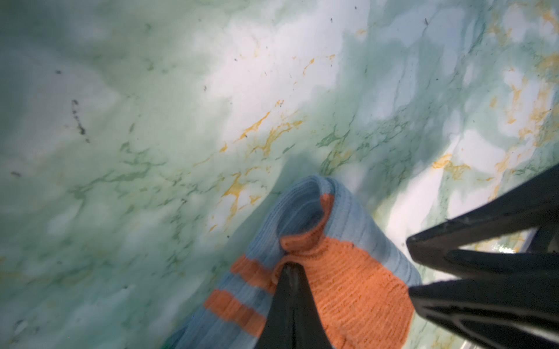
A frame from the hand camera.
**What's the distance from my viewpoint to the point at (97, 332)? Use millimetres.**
Estimated at 79 millimetres.

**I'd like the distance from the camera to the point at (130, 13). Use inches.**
Close to 3.0 inches.

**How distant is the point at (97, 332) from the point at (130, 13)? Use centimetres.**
Around 12.0 centimetres.

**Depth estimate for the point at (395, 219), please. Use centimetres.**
It's about 12.9 centimetres away.

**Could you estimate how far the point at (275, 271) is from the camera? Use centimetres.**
It's 9.2 centimetres away.

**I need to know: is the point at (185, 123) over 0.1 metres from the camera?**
No.

